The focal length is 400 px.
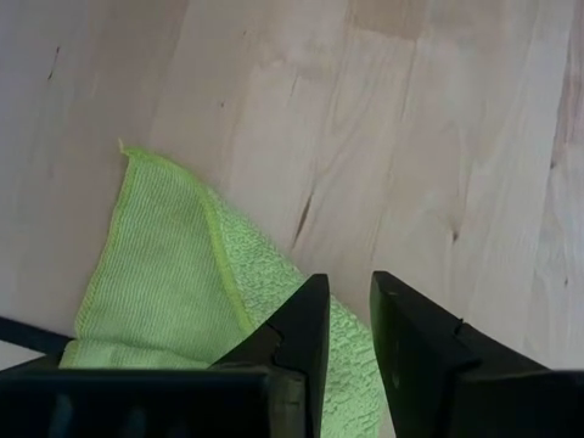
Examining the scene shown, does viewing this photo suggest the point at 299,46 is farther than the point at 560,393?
Yes

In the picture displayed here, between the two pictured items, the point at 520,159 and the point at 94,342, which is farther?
the point at 520,159

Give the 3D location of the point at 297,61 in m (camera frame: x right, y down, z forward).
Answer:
(0.003, -0.094, 0.236)

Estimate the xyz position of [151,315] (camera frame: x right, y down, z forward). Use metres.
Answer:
(-0.075, 0.051, 0.211)

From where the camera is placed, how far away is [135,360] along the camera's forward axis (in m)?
0.200

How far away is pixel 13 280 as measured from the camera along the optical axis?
0.216m

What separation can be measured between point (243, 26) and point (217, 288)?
0.514ft

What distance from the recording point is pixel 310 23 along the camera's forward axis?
0.240m

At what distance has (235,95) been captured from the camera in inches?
9.17

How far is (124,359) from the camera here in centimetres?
20.0

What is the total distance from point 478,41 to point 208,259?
0.689ft

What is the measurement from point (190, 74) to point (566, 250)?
244mm

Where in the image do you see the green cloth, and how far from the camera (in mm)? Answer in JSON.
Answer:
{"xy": [175, 292], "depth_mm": 213}

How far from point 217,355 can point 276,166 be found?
0.107 meters

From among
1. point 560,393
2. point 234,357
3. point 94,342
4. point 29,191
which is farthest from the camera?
point 29,191

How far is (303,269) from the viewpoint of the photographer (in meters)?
0.219

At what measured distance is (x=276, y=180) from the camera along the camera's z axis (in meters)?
0.226

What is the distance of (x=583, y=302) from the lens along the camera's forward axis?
0.719 feet
